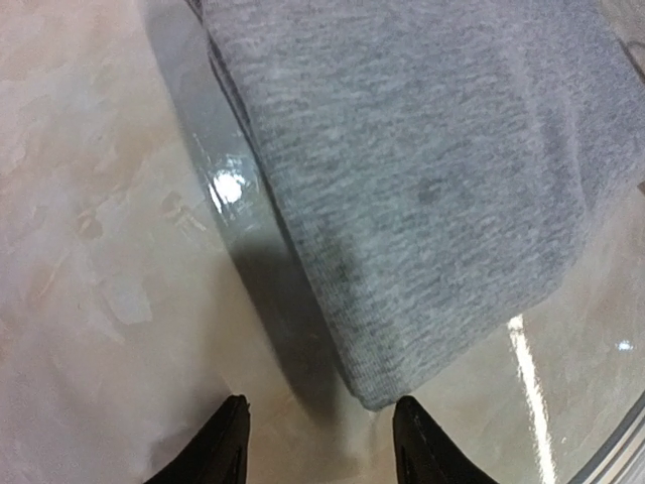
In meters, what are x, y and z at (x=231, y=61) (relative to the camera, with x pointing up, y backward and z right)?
(0.045, -0.078, -0.023)

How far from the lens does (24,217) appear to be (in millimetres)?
83

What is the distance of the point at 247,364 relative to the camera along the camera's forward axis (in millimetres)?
96

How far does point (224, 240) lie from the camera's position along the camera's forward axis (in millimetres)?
96

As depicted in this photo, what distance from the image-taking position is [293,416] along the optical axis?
9.8 cm

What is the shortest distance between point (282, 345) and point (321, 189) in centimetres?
4.8

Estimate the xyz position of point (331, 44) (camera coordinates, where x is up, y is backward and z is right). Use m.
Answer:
(0.054, -0.086, 0.003)

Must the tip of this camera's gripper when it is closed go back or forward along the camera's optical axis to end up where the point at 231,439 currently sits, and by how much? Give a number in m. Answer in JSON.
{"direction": "back", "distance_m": 0.019}

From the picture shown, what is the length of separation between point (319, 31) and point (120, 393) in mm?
124

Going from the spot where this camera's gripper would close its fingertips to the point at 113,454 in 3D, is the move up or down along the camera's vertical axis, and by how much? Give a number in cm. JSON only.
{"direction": "down", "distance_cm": 2.1}

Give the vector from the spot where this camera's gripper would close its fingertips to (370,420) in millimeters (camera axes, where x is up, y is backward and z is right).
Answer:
(-9, -11, 17)

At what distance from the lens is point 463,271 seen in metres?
0.091

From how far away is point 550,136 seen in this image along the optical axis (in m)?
0.105

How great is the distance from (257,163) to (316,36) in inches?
1.61

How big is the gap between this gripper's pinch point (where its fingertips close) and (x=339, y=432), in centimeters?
1.6

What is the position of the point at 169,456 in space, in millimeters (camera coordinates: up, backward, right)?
(-72, -90, -49)

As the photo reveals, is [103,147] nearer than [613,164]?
Yes

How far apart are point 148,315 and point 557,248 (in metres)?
0.133

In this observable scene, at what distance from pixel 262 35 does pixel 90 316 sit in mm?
95

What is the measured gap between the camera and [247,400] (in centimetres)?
9.6

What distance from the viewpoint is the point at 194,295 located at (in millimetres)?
94

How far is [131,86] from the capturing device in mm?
91

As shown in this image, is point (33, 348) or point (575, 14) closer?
point (33, 348)

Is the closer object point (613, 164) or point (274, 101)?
point (274, 101)

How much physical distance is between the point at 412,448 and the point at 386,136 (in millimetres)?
82
